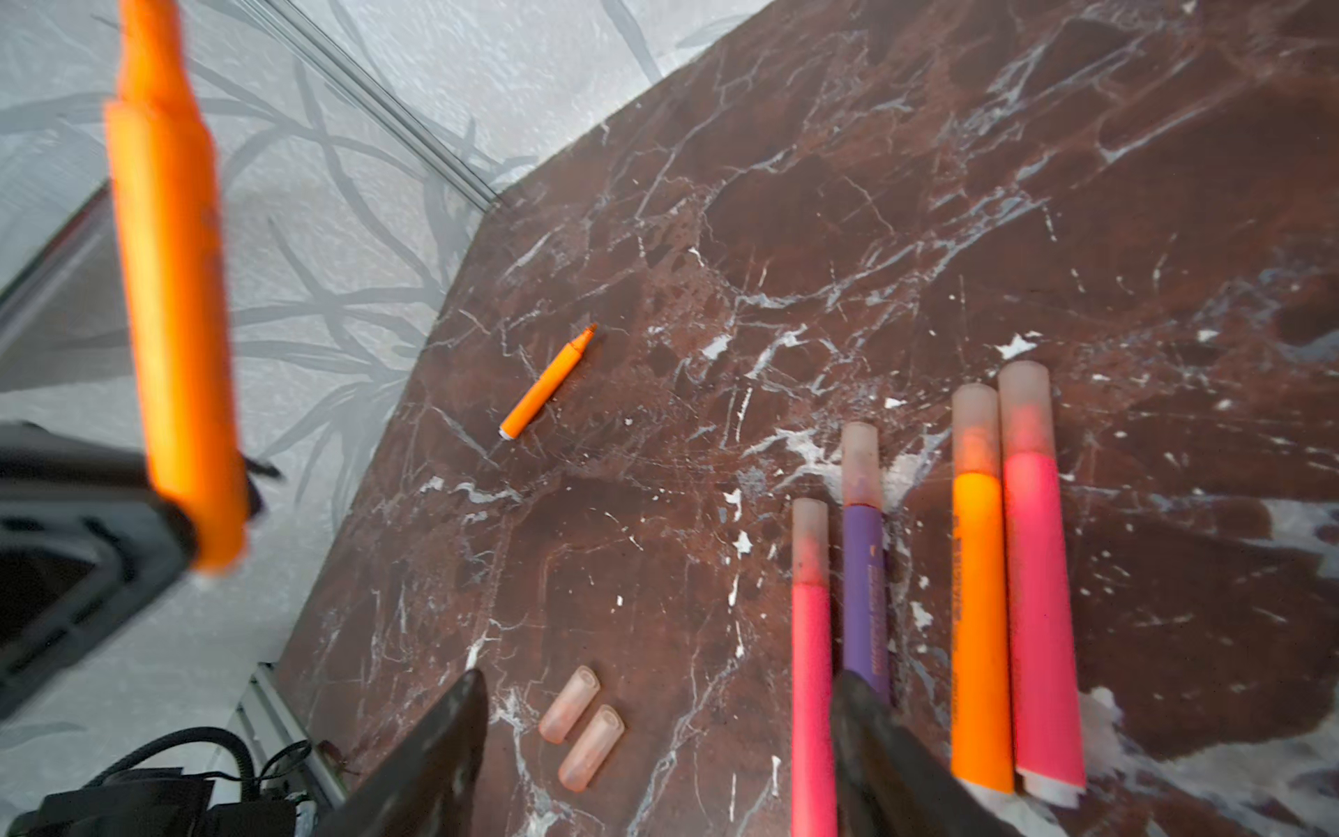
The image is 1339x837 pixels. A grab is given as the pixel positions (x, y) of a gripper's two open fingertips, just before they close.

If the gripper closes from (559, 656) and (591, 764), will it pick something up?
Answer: No

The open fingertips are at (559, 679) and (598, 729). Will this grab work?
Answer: No

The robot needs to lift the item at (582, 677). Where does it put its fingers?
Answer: [[545, 753], [603, 658]]

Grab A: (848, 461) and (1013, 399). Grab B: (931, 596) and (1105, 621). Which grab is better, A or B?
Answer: B

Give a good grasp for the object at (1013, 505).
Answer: [[923, 548], [1112, 565]]

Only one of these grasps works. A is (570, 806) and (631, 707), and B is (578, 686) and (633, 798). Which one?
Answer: A

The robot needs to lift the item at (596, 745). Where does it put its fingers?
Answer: [[550, 815], [643, 683]]

